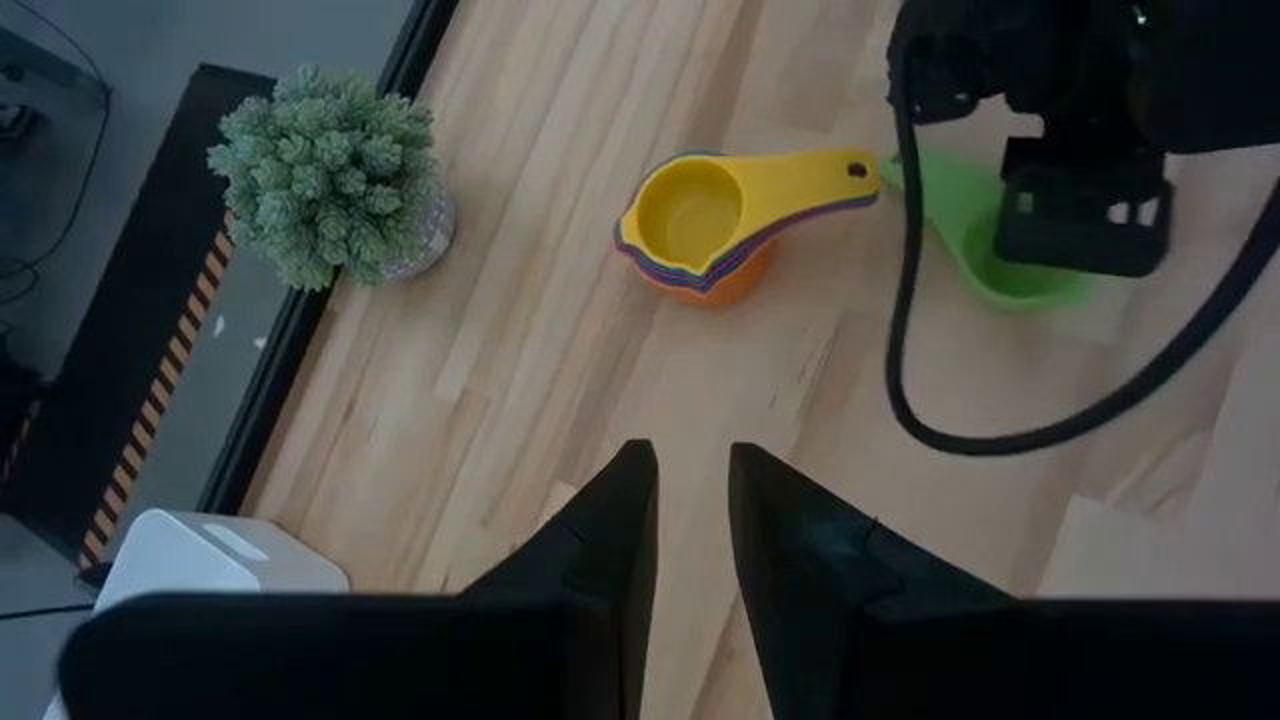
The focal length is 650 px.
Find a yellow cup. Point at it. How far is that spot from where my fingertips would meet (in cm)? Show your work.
Where the fingertips would meet: at (704, 480), depth ≈ 11.0 cm
Yellow cup: at (713, 209), depth ≈ 37.6 cm
Ahead = object depth - fingertip depth = 37.6 - 11.0 = 26.6 cm
Right of the fingertips ≈ 3.0 cm
Down from the fingertips ≈ -11.1 cm
Total distance = √(ahead² + right² + down²) = √(26.6² + 3.0² + (-11.1)²) = 29.0 cm
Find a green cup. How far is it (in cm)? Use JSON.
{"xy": [1015, 287], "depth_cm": 33.7}
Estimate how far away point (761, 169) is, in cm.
35.0
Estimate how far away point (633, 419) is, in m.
0.419
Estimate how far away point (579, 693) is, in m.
0.040
